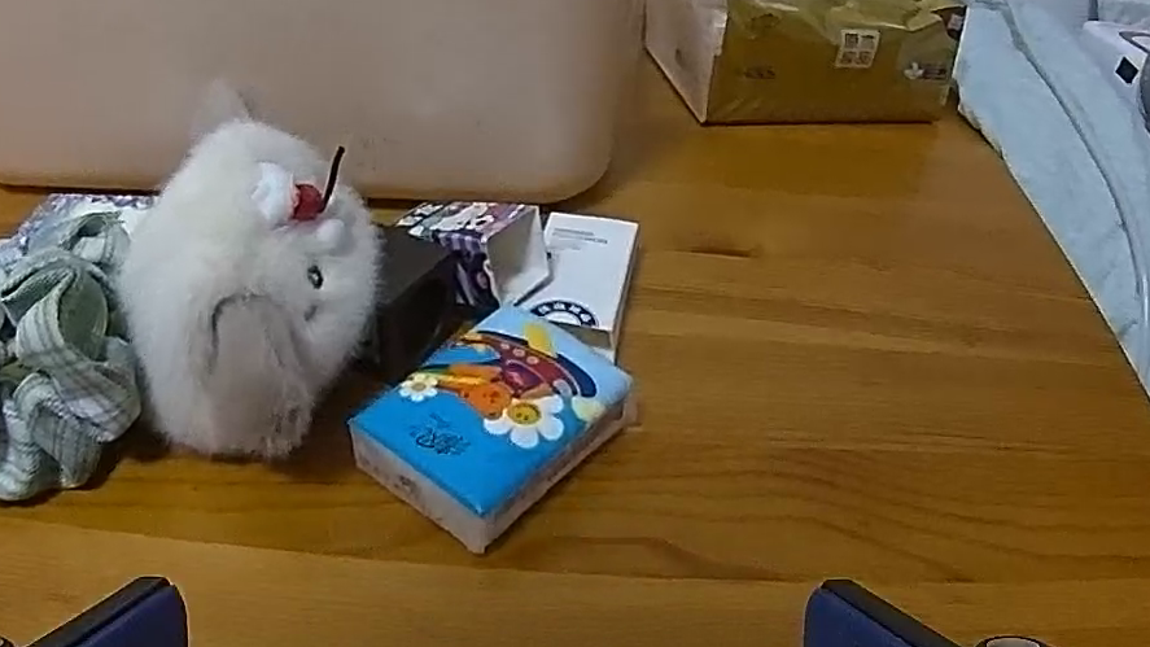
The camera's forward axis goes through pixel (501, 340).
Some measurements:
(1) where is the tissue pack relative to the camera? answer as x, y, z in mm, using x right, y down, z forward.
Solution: -3, 14, 248
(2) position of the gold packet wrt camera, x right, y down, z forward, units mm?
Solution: 139, -143, 402
